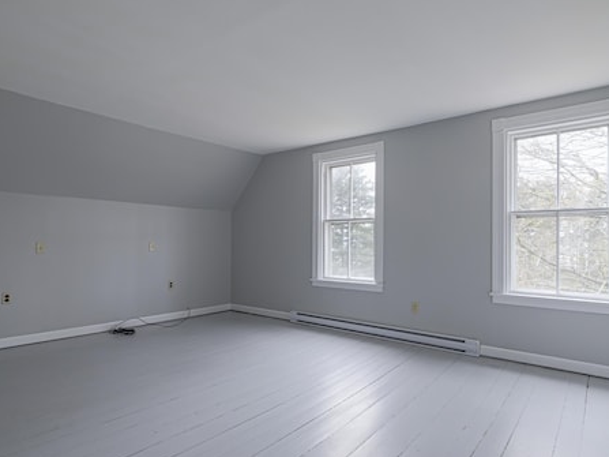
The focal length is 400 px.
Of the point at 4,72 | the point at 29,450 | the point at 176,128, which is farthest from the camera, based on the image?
the point at 176,128

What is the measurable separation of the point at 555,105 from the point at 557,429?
2.67 m

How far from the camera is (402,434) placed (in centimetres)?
229

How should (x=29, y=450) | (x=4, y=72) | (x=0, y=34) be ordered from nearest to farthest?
(x=29, y=450)
(x=0, y=34)
(x=4, y=72)

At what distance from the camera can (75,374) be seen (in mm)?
3411

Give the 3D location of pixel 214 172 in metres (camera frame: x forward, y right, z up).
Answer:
(5.69, -1.26, 0.78)

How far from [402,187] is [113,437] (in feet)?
11.6

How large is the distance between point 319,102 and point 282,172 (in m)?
2.11

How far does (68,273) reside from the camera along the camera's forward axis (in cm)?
478

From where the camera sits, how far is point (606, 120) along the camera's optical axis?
324 centimetres

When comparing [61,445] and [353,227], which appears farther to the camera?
[353,227]

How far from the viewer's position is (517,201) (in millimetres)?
3703

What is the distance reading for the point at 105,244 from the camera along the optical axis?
5135 mm

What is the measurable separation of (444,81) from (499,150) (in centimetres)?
104

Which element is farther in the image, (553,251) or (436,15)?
(553,251)

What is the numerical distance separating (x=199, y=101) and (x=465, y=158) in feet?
8.72

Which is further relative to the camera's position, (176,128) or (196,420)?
(176,128)

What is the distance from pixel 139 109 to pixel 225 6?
2.18 m

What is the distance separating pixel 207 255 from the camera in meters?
6.22

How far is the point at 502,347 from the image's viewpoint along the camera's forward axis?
3.66 m

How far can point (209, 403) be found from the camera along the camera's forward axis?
2.80 meters

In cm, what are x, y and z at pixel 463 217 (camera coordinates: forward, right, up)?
(396, 163, 11)

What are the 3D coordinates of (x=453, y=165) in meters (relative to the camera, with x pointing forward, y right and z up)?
(4.07, 1.55, 0.65)
